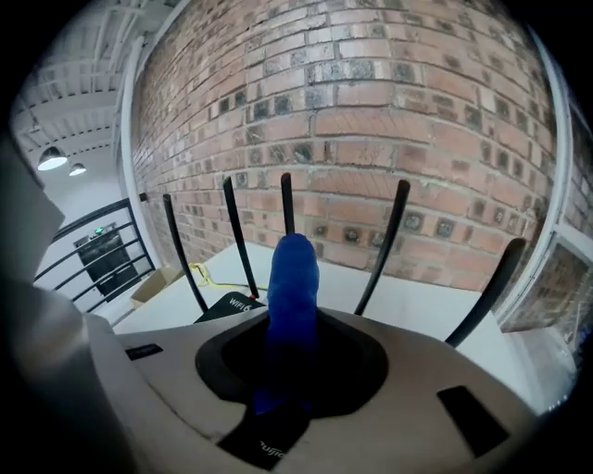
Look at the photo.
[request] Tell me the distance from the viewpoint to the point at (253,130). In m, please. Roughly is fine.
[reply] About 0.31 metres
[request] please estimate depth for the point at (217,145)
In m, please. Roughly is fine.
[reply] About 0.38 metres
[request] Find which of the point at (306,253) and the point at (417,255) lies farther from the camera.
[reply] The point at (417,255)
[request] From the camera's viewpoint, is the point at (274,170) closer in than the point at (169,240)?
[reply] Yes
